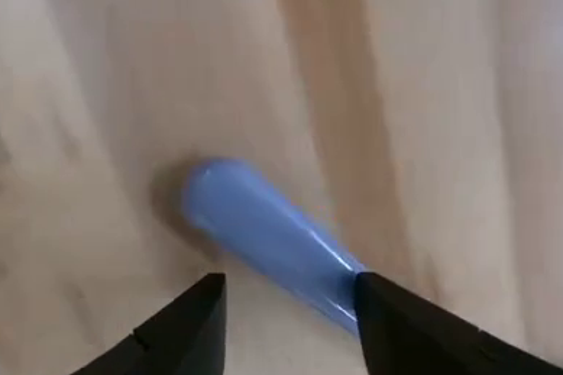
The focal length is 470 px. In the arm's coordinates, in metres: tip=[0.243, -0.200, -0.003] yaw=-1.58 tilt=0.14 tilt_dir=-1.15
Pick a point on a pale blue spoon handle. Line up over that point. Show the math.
Pale blue spoon handle: at (236, 206)
Where the gripper would land: (291, 278)
Error right in the picture ≈ -0.014 m
Error up in the picture ≈ 0.019 m
Picture right, in the arm's axes = (cos(yaw), sin(yaw)) = (cos(-1.58), sin(-1.58)) = (-0.009, -1.000)
Picture up, in the arm's axes = (-sin(yaw), cos(yaw)) = (1.000, -0.009)
Move = error right × picture right + error up × picture up = -0.014 × (-0.009, -1.000) + 0.019 × (1.000, -0.009) = (0.019, 0.014) m
Goal = tip + move = (0.243, -0.200) + (0.019, 0.014) = (0.262, -0.186) m
Length of the move = √(0.019² + 0.014²) = 0.024 m
Lined up already (within 0.02 m)? 0.024 ≥ 0.02, so no
